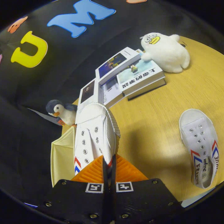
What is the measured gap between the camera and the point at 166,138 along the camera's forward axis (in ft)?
0.832

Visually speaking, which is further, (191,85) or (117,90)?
(117,90)

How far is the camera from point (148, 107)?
1.109 ft

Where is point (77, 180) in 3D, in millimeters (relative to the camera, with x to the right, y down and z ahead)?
(-33, 76, 73)

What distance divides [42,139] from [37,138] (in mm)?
58

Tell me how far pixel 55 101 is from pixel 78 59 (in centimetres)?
38.5

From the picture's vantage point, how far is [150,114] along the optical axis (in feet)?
1.055

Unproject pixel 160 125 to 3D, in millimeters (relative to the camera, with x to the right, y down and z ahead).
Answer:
(146, 47, 282)

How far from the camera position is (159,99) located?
0.320 meters

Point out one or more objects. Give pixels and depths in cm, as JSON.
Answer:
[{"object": "white plush duck", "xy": [165, 51], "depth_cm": 24.3}, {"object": "white canvas shoe", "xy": [94, 133], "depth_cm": 14.5}, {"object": "wooden table", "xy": [156, 131], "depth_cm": 28.4}, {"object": "pale yellow storage box", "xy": [61, 156], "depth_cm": 34.2}, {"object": "small penguin toy", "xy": [61, 112], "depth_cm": 51.5}]

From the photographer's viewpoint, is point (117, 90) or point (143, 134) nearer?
point (143, 134)

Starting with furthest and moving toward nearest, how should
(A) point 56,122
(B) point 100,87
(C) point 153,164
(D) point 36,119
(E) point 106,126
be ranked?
(A) point 56,122 → (D) point 36,119 → (B) point 100,87 → (C) point 153,164 → (E) point 106,126

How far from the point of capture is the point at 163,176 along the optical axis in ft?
0.658

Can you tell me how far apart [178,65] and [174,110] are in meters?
0.190

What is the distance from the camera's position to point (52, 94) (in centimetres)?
81.7

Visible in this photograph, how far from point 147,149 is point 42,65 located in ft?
2.893

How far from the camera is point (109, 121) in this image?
14.6 cm

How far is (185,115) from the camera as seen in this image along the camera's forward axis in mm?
205
